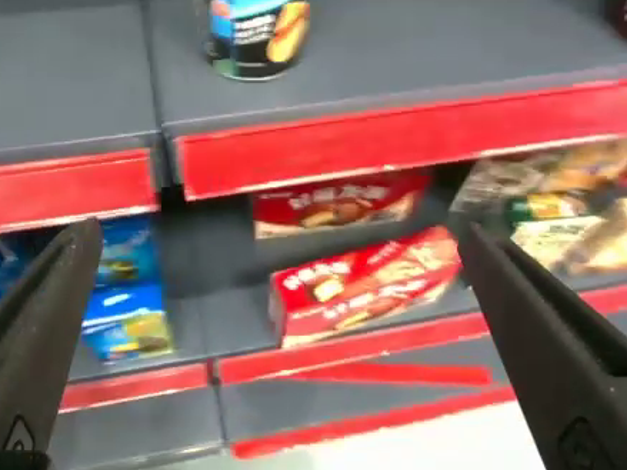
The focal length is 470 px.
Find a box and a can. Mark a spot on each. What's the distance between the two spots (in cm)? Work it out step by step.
Box: at (359, 286), depth ≈ 58.1 cm
Can: at (257, 22), depth ≈ 26.8 cm
Difference in the image plane ≈ 22.1 cm
Depth difference = 58.1 − 26.8 = 31.3 cm
Straight-line distance = √(difference in the image plane² + depth difference²) = √(22.1² + 31.3²) = 38.3 cm
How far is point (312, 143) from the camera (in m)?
0.294
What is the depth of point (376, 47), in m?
0.321
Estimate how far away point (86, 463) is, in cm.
95.3
